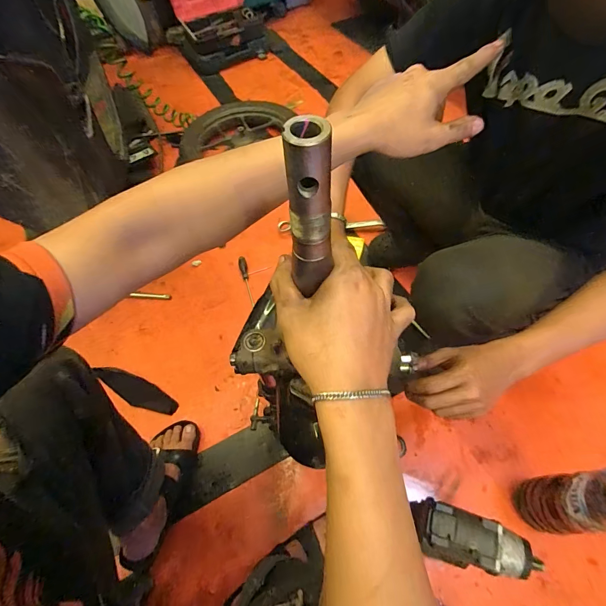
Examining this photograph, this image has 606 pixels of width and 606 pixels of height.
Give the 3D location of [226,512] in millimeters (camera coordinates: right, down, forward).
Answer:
(-162, 444, 726)

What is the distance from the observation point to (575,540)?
26.08 inches

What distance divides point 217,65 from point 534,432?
2.134 metres

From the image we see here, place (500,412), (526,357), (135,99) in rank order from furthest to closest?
(135,99), (500,412), (526,357)

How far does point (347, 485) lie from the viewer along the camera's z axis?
20.8cm

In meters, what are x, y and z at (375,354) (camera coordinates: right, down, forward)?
(0.050, 0.035, 0.236)

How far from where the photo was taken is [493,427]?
76.6 centimetres

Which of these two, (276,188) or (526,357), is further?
(526,357)

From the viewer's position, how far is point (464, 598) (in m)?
0.619

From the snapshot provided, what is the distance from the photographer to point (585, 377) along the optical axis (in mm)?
829

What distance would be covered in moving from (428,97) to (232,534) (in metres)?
0.812

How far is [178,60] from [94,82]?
106.6 cm

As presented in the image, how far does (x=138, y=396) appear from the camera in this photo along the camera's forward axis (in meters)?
0.867

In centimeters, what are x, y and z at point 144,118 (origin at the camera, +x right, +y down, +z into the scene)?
(-64.2, -74.9, 139.0)

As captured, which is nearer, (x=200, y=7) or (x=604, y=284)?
(x=604, y=284)

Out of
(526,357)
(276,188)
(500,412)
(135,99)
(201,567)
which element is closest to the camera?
(276,188)

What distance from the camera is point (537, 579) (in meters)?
0.643

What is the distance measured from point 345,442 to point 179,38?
2524 mm

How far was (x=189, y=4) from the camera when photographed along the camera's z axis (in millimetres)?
1963

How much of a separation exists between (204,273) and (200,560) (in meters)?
0.730

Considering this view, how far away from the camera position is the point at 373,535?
196 millimetres

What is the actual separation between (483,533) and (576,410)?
518mm

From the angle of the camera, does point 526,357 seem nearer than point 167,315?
Yes
